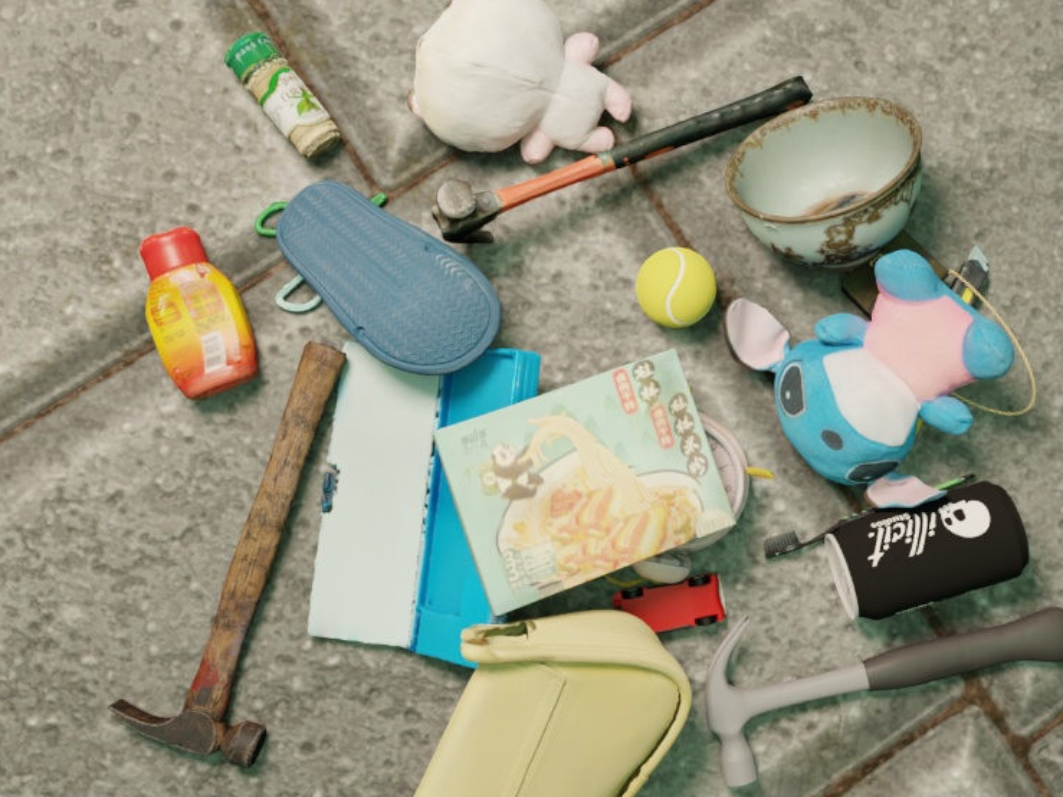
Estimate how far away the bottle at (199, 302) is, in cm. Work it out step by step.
Edge pixels: (162, 232), (225, 389)
Real span parallel to the image plane ≈ 13.6 cm
Span in pixels = √((225 − 162)² + (389 − 232)²) = 169 px
Focal length ≈ 1320 px
Depth = focal length × real span / span in pixels = 1320 × 13.6 / 169 = 106.2 cm
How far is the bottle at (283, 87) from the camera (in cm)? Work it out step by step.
Edge pixels: (238, 37), (329, 151)
Real span parallel to the image plane ≈ 11.9 cm
Span in pixels = √((329 − 238)² + (151 − 37)²) = 146 px
Depth = focal length × real span / span in pixels = 1320 × 11.9 / 146 = 107.6 cm
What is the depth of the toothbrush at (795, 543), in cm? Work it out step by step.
Edge pixels: (763, 550), (976, 477)
Real span parallel to the image plane ≈ 18.5 cm
Span in pixels = √((976 − 763)² + (550 − 477)²) = 225 px
Depth = focal length × real span / span in pixels = 1320 × 18.5 / 225 = 108.5 cm
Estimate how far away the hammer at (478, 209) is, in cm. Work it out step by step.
Edge pixels: (432, 214), (812, 99)
Real span parallel to the image plane ≈ 32.1 cm
Span in pixels = √((812 − 432)² + (214 − 99)²) = 397 px
Depth = focal length × real span / span in pixels = 1320 × 32.1 / 397 = 106.7 cm
